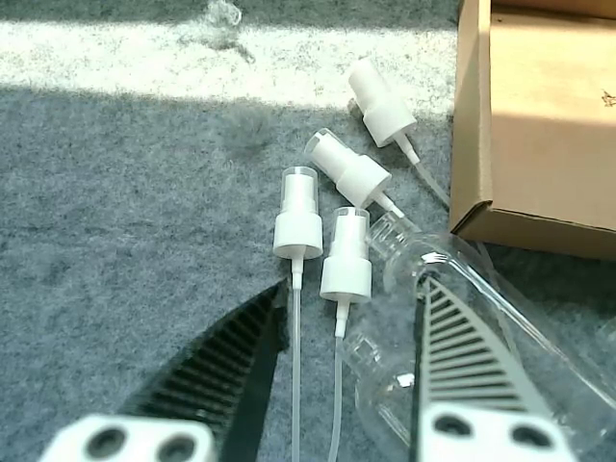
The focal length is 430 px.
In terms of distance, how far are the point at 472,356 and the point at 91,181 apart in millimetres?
202

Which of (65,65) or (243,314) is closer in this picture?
(243,314)

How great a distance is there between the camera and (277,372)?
194mm

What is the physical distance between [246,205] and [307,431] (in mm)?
108

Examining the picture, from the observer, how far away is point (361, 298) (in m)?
0.19

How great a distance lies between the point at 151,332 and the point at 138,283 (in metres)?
0.03

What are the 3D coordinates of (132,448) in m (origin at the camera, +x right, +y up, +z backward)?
(-0.029, -0.036, -0.072)

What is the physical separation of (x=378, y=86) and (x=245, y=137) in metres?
0.07

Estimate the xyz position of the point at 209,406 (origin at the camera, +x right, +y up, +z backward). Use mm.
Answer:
(-20, -35, -87)

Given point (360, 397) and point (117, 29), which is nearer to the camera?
point (360, 397)

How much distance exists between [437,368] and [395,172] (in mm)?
138

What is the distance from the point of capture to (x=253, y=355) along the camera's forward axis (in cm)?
10.5

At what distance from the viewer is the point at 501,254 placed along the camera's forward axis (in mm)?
208

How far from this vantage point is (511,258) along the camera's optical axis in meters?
0.21

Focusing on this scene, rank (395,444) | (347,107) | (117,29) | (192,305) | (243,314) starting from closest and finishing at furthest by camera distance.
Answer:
1. (243,314)
2. (395,444)
3. (192,305)
4. (347,107)
5. (117,29)

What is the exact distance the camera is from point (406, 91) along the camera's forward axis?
23.8 centimetres

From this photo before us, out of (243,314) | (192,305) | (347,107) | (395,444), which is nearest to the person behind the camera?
(243,314)

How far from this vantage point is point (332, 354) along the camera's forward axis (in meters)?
0.20

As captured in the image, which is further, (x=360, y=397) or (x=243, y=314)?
(x=360, y=397)

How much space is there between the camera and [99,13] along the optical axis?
10.23 inches

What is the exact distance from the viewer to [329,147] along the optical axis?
0.21m

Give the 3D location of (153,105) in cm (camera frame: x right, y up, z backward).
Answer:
(-8.4, 6.8, -23.9)

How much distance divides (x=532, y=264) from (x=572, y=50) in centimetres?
12.7
